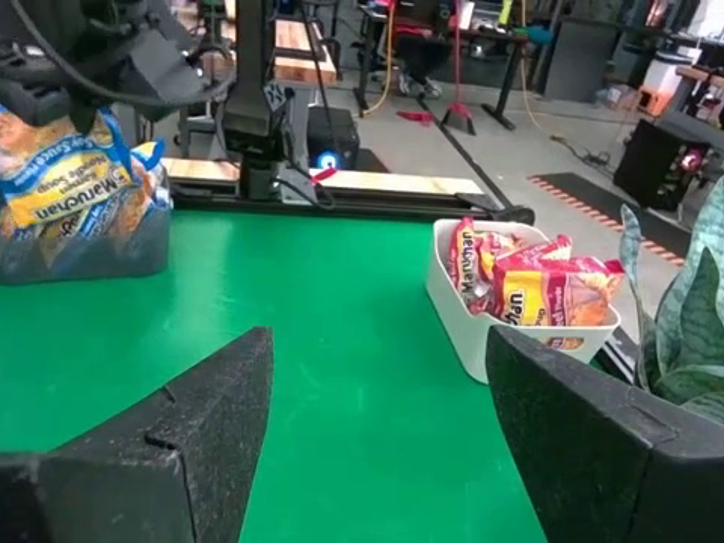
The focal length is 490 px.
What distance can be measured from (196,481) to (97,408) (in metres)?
0.383

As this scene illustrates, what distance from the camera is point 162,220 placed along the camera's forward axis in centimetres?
52.0

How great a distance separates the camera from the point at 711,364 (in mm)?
305

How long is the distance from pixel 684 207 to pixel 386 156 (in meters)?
2.013

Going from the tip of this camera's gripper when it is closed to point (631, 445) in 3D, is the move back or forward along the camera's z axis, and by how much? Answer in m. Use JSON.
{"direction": "back", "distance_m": 0.043}

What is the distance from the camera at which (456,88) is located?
4731 millimetres

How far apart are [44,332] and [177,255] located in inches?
6.81

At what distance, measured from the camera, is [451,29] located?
4.342 m

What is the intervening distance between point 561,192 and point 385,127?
4.810 ft

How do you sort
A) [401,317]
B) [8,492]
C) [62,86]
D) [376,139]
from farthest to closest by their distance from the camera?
[376,139] > [401,317] > [62,86] > [8,492]

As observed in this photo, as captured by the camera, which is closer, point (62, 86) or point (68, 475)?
point (68, 475)

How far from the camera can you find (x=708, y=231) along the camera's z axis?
34.0cm

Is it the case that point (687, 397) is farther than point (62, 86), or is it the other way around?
point (62, 86)

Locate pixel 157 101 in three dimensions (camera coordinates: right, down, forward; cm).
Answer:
(-15.4, -12.8, 36.8)

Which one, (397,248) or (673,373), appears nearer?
(673,373)

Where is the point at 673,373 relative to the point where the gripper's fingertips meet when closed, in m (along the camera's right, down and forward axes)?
(0.184, 0.044, 0.198)

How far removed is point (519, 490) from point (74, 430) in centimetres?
34.1

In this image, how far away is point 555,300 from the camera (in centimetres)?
42.3

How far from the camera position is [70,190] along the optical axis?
457mm

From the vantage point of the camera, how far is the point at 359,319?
53.3 centimetres

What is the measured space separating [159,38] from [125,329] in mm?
259

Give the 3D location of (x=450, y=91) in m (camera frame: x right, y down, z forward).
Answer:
(0.880, -1.804, 4.987)

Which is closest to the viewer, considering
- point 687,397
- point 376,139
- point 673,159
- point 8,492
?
point 8,492

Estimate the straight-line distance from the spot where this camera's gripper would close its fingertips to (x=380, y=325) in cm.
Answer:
42.1

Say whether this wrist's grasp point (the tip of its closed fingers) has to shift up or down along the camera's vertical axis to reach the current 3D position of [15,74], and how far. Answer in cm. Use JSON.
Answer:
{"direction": "up", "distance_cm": 15.4}

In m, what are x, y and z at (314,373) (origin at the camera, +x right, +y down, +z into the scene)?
(-0.044, 0.093, 0.454)

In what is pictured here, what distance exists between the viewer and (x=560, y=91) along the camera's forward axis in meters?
5.310
